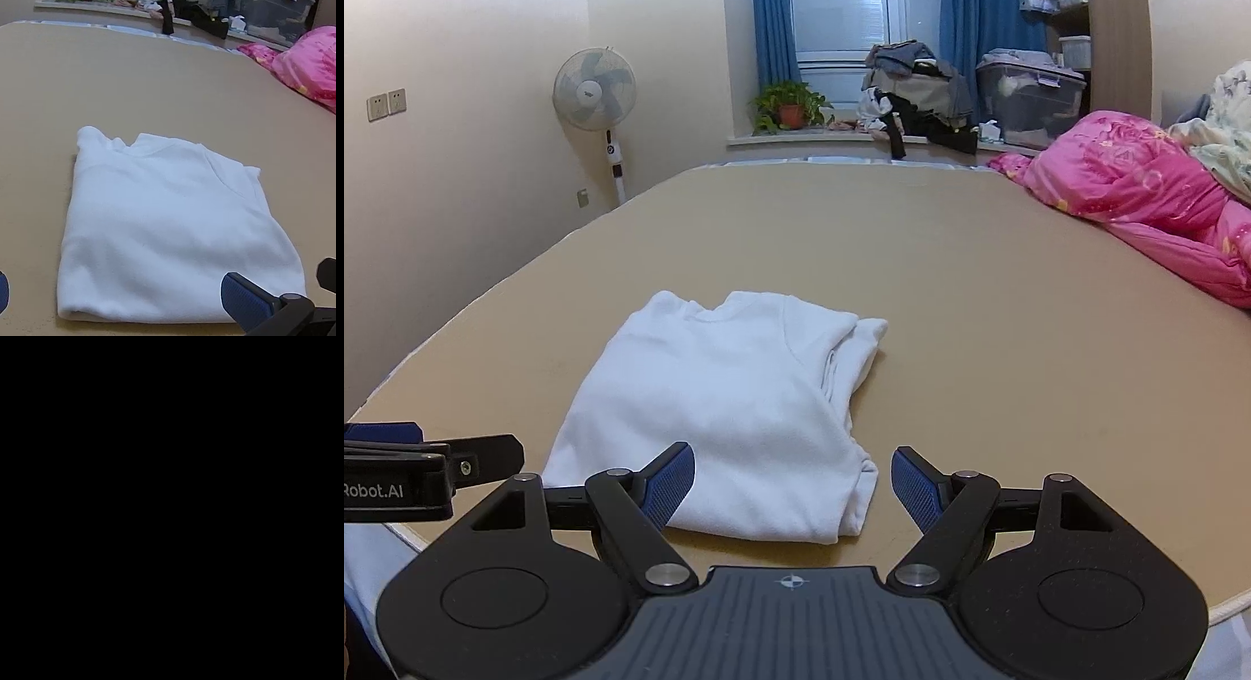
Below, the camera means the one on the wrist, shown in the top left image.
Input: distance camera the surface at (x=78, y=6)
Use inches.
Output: Roughly 73.3 in.
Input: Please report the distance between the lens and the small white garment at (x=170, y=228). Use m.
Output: Roughly 0.298 m from the viewpoint.
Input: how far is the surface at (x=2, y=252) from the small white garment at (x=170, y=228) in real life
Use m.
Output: My estimate is 0.164 m.
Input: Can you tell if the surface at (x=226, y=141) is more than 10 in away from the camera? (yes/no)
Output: yes
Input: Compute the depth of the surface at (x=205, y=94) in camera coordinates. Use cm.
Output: Roughly 84.4 cm from the viewpoint.
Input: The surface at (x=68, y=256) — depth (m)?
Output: Around 0.262 m.
